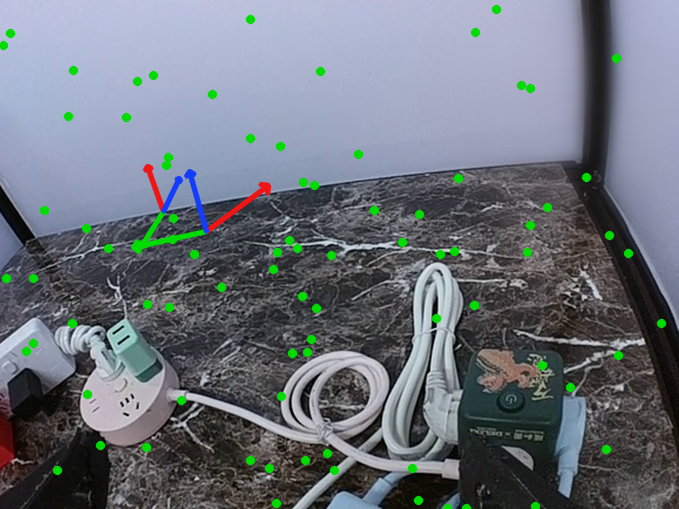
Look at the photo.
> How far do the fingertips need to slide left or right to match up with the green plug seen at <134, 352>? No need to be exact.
Left 0.14 m
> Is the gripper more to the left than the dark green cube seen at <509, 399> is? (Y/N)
Y
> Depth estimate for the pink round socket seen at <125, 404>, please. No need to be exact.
0.32 m
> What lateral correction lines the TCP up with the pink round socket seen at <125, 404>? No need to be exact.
Left 0.15 m
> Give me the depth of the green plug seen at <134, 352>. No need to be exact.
0.32 m
